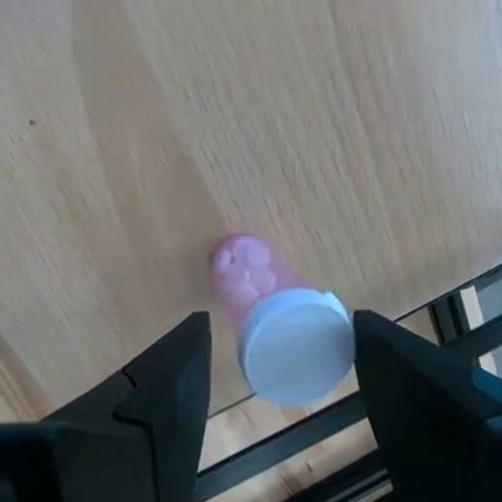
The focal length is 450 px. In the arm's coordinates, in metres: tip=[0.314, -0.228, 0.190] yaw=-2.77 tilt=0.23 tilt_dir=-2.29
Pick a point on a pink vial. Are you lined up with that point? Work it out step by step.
Pink vial: pixel (265, 314)
Going straight down, the gripper lands at: (291, 329)
Gap right in the image ≈ -0.009 m
Gap up in the image ≈ 0.009 m
Image right, in the arm's axes = (cos(yaw), sin(yaw)) = (cos(-2.77), sin(-2.77)) = (-0.932, -0.363)
Image up, in the arm's axes = (-sin(yaw), cos(yaw)) = (0.363, -0.932)
Move = gap right × image right + gap up × image up = -0.009 × (-0.932, -0.363) + 0.009 × (0.363, -0.932) = (0.012, -0.005) m
Target = tip + move = (0.314, -0.228) + (0.012, -0.005) = (0.326, -0.233) m
Length of the move = √(0.012² + (-0.005)²) = 0.013 m
Lined up (within 0.02 m)? 0.013 < 0.02, so yes
